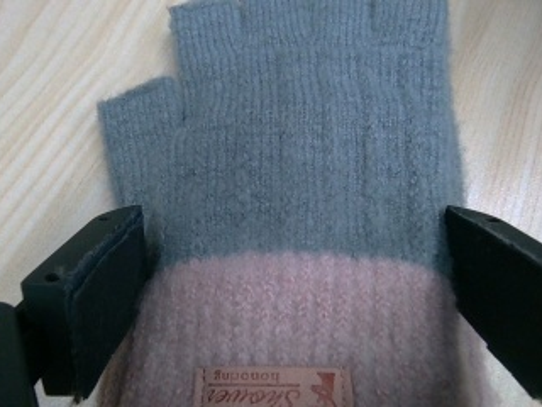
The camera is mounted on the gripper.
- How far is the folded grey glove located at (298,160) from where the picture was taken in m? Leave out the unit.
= 0.098
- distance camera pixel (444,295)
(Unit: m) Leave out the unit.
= 0.089
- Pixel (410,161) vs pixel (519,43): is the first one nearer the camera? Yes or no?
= Yes
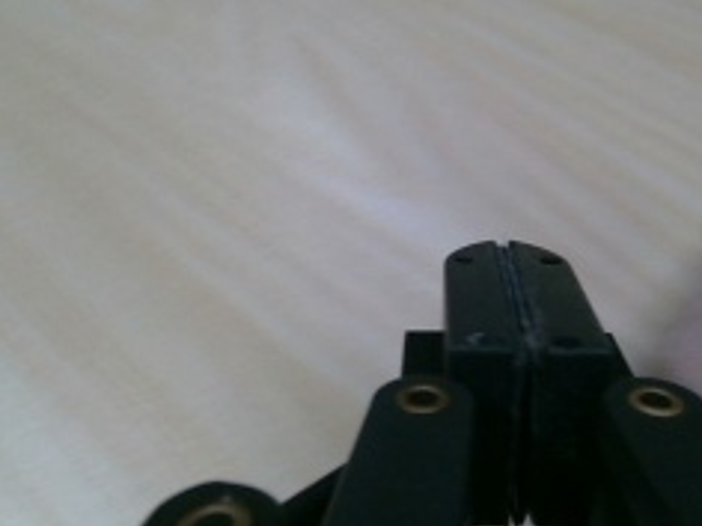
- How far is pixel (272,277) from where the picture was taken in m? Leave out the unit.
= 0.160
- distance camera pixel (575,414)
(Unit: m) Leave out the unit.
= 0.072
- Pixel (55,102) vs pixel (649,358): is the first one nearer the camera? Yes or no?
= No
